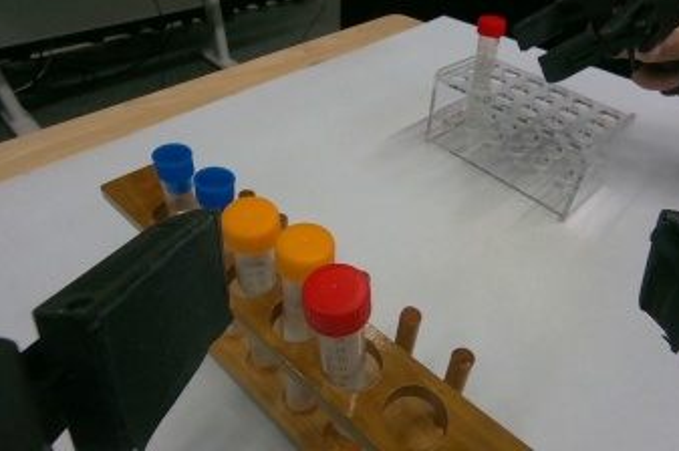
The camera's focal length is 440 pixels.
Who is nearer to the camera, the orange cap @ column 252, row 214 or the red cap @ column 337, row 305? It looks like the red cap is nearer.
